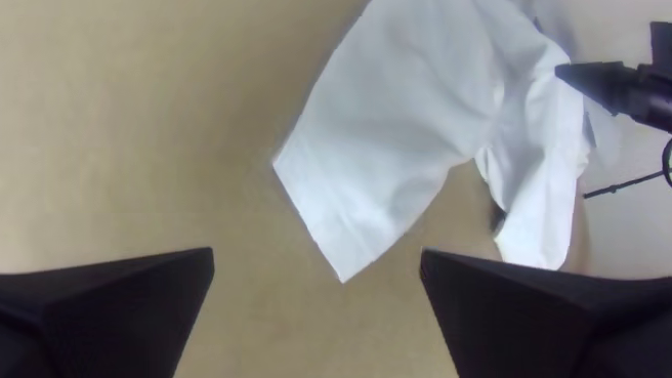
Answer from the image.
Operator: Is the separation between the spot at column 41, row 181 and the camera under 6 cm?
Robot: no
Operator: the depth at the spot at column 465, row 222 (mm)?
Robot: Roughly 303 mm.
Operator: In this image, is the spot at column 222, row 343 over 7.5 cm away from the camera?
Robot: yes
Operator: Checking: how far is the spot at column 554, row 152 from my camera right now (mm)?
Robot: About 301 mm.
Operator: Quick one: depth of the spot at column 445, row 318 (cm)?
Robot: 9.5 cm or so.
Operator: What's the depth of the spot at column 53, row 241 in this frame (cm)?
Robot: Around 11.7 cm.
